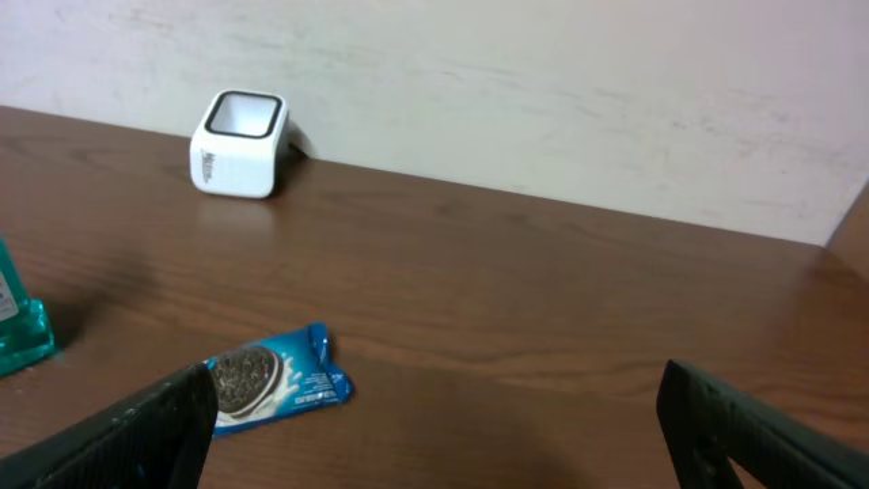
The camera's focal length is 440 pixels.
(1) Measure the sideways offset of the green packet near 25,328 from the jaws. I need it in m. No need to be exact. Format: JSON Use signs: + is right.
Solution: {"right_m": -0.24}
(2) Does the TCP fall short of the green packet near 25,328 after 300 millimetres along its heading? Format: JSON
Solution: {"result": false}
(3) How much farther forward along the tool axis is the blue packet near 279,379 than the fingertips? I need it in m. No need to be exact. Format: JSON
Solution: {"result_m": 0.13}
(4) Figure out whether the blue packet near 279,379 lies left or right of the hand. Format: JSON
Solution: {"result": "left"}
